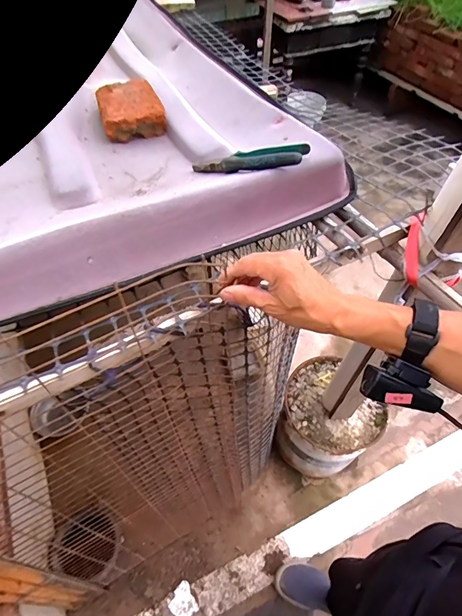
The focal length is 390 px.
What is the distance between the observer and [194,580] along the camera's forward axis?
1.122 metres

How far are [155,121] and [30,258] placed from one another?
42.1 centimetres

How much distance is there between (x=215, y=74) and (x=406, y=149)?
0.508 meters

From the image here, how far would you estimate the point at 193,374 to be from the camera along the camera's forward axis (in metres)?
0.609

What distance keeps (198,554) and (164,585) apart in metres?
0.120

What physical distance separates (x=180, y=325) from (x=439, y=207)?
1.278 feet

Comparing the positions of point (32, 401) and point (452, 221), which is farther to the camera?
point (452, 221)

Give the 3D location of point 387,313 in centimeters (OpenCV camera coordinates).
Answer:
(15.1, 0.5, 37.2)

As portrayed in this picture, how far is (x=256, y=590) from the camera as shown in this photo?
111.4 cm

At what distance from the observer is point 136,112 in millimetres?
740

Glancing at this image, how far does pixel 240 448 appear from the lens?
887 mm

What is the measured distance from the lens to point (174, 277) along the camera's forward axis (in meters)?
0.519

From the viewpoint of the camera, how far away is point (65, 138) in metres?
0.753

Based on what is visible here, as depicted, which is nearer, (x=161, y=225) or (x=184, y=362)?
(x=161, y=225)

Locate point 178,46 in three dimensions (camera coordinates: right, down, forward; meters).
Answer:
(-0.145, -0.719, 1.062)

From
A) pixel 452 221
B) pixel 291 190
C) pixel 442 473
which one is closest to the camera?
pixel 452 221

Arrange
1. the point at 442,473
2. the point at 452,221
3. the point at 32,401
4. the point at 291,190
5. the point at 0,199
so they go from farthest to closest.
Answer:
the point at 442,473 > the point at 0,199 > the point at 291,190 > the point at 452,221 > the point at 32,401

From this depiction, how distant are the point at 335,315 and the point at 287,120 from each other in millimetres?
454

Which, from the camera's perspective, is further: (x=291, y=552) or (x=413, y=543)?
(x=291, y=552)

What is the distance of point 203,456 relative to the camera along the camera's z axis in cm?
86.2

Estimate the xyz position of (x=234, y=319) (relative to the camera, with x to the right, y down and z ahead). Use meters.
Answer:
(0.004, 0.016, 0.521)

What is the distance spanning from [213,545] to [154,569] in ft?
0.605

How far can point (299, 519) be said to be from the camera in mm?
1228
